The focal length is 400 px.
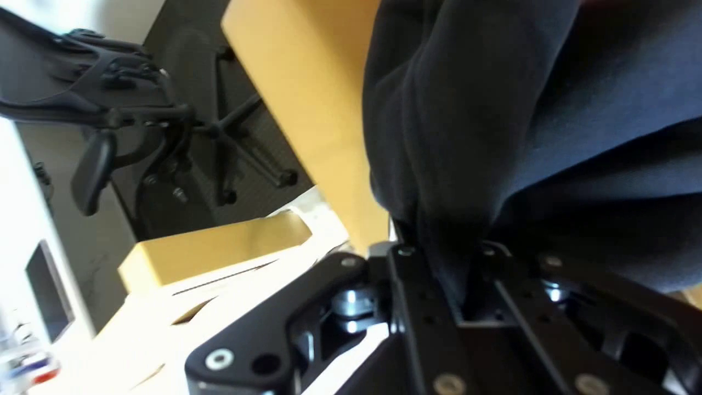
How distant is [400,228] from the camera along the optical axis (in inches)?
5.88

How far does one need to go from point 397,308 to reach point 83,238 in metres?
1.68

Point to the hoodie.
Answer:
[466, 109]

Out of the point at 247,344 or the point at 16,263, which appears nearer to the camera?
the point at 247,344

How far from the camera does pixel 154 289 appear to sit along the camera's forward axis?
0.44 m

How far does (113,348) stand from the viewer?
0.58 metres

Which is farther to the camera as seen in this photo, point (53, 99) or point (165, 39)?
point (165, 39)

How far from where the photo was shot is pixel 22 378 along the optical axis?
119.4cm

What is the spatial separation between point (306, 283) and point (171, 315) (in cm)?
53.1

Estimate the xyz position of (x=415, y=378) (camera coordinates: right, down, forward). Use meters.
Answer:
(0.011, 0.032, 0.072)

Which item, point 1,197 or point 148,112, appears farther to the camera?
point 1,197

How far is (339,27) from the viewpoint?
45.7 centimetres

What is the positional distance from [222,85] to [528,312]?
183.6cm

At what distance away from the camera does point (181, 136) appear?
1227mm

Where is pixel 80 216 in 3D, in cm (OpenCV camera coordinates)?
(-102.2, 6.8, 151.1)

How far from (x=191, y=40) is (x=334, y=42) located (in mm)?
1694

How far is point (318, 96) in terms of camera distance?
1.508 feet

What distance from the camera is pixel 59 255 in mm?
1213
